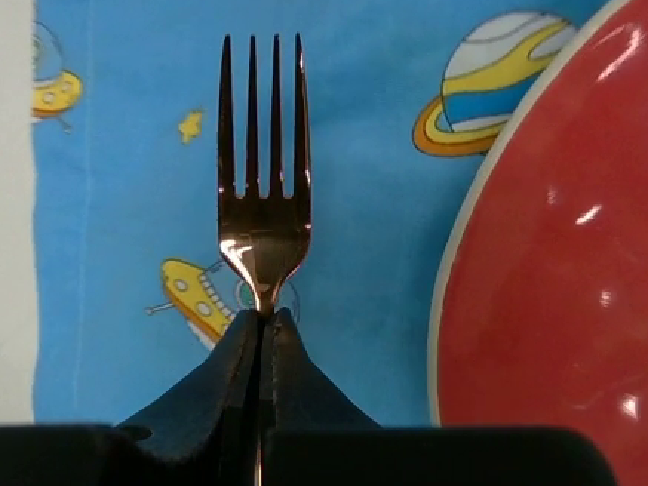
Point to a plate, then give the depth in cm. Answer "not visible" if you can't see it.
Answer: 611,289, 14.4 centimeters
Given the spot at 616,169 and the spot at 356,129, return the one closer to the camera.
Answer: spot at 616,169
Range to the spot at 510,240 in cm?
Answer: 14.4
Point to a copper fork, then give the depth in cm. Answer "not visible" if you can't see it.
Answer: 266,227, 14.6 centimeters
